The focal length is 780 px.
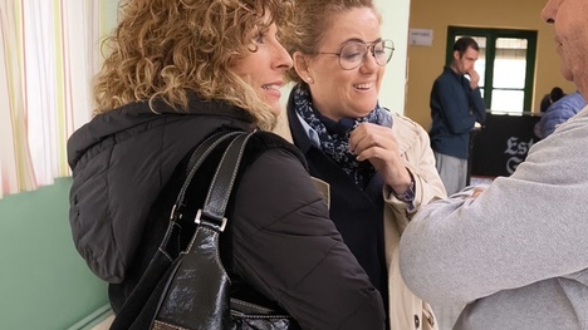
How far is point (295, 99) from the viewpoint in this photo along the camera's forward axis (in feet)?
5.01

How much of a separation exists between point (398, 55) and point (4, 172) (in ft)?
6.85

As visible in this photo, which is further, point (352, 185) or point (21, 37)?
point (21, 37)

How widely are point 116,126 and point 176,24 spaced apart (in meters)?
0.17

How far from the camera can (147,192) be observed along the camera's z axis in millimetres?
1045

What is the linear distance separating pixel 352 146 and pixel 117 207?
0.39m

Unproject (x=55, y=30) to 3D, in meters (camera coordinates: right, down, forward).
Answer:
(-0.97, -0.55, 3.49)

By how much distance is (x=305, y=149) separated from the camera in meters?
1.43

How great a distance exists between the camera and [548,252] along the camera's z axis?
87cm

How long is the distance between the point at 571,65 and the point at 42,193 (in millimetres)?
2872

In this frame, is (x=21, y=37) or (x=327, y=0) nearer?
(x=327, y=0)

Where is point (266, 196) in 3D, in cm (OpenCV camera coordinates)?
(-3, 4, 99)

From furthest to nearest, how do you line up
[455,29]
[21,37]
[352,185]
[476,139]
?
[455,29]
[476,139]
[21,37]
[352,185]

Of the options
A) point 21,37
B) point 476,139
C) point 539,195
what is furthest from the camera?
point 476,139

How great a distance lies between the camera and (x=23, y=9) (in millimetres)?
3240

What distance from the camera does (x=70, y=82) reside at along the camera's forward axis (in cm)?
364

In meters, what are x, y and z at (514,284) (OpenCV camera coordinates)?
(0.26, 0.14, 0.90)

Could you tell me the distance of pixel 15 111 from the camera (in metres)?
3.21

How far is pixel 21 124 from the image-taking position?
10.6 feet

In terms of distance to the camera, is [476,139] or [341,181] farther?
[476,139]

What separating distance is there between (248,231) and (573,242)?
393 millimetres

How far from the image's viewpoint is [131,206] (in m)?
1.06

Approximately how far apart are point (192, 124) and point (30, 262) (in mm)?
2604
